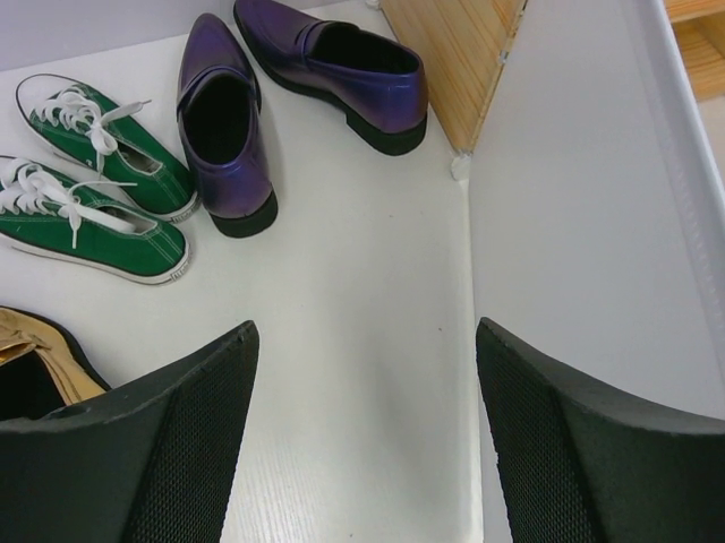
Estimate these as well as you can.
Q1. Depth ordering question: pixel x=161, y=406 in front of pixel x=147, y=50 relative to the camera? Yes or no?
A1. yes

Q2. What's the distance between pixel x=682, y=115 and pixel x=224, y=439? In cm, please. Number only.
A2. 18.3

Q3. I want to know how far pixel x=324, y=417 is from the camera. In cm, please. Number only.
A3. 41.1

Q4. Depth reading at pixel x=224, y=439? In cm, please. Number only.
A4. 11.5

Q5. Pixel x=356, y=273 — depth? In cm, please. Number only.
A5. 46.8

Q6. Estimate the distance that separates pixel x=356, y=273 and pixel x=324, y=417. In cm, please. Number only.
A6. 14.9

